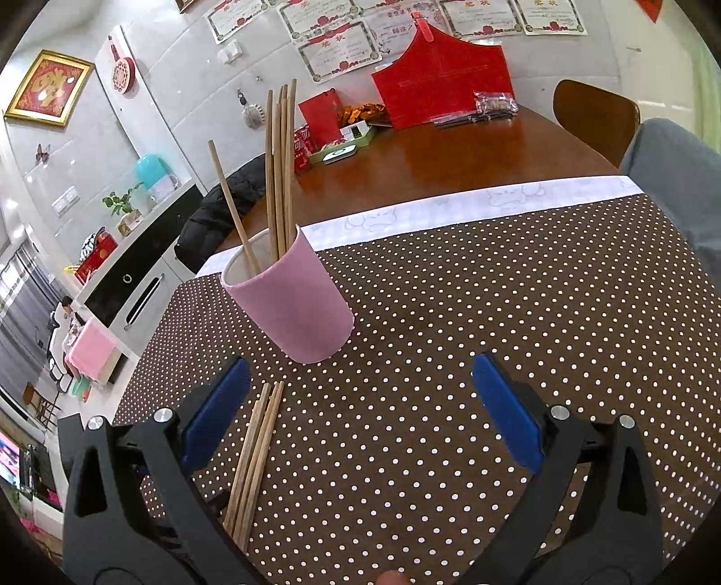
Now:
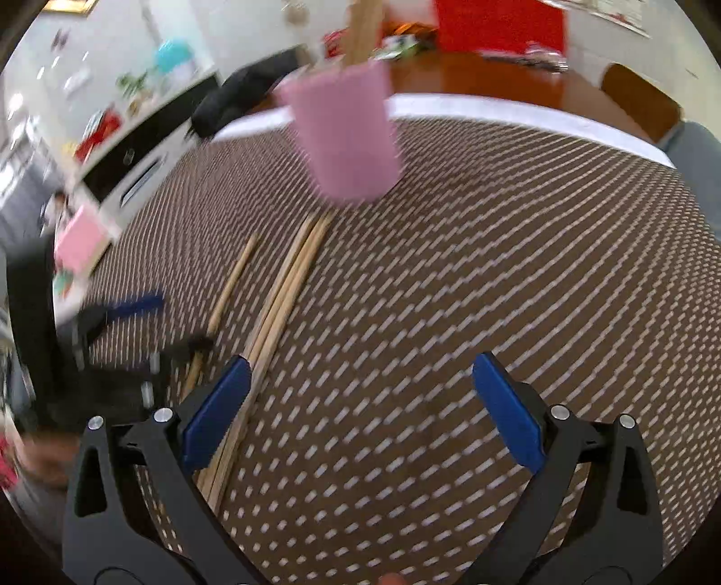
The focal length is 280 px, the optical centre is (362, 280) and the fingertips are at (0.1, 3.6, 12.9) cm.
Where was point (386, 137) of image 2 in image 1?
[331, 293]
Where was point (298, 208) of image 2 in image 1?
[266, 369]
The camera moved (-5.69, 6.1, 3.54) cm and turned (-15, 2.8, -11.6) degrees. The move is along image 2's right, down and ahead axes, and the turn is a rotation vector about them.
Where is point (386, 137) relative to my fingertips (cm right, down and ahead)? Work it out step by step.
In image 1: (331, 293)
Lens distortion: too large to triangulate
Estimated depth ≈ 19.9 cm
Right of the camera ≈ 1.9 cm
Down from the camera ≈ -11.3 cm
Offset = (right, down, depth) - fingertips = (1.9, -11.3, 19.9) - (0.1, 3.6, 12.9) = (1.8, -14.9, 7.0) cm
If I closed now, would that point be between the fingertips? no
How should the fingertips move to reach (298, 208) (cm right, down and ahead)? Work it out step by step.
In image 1: (266, 369)
Lens distortion: too large to triangulate
Estimated depth ≈ 22.5 cm
Right of the camera ≈ -5.3 cm
Down from the camera ≈ -6.1 cm
Offset = (right, down, depth) - fingertips = (-5.3, -6.1, 22.5) - (0.1, 3.6, 12.9) = (-5.4, -9.7, 9.6) cm
If I closed now, would that point be between the fingertips? no
